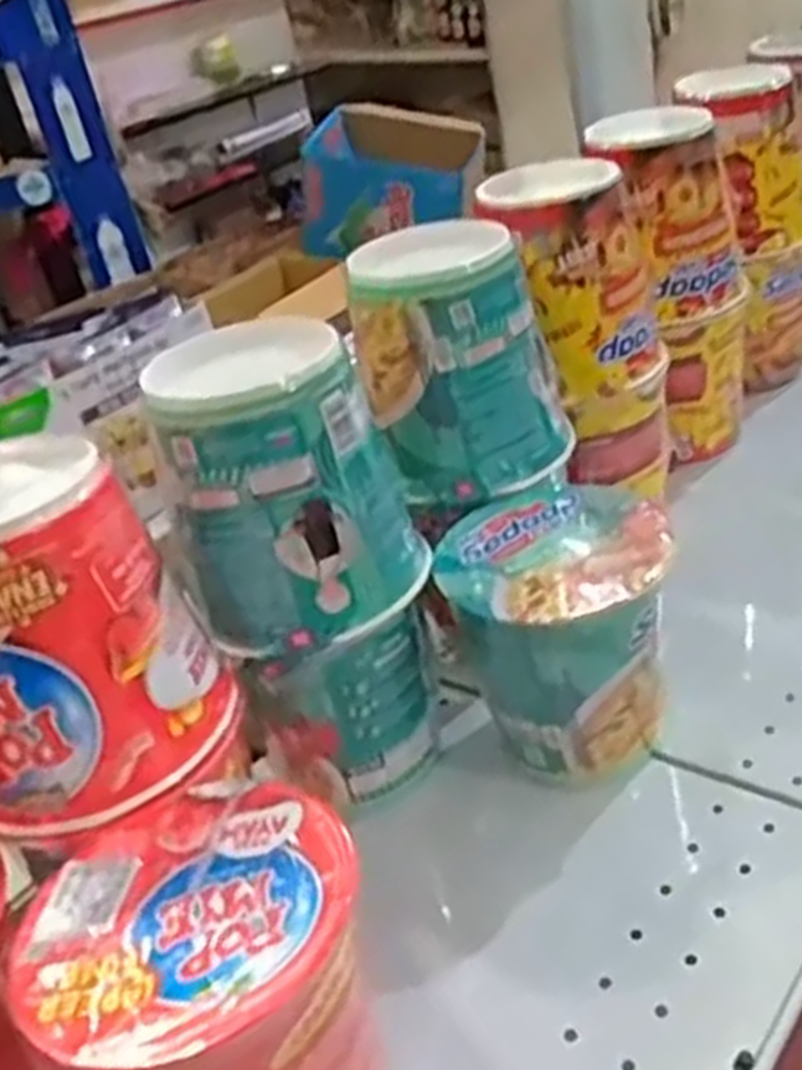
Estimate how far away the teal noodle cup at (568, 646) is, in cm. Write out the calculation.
Opposite edges: (554, 467), (554, 780)
True size: about 15.0 cm
Apparent size = 780 - 467 = 313 px
Focal length: about 1080 px
Distance from the camera = focal length * true size / apparent size = 1080 * 15.0 / 313 = 51.8 cm
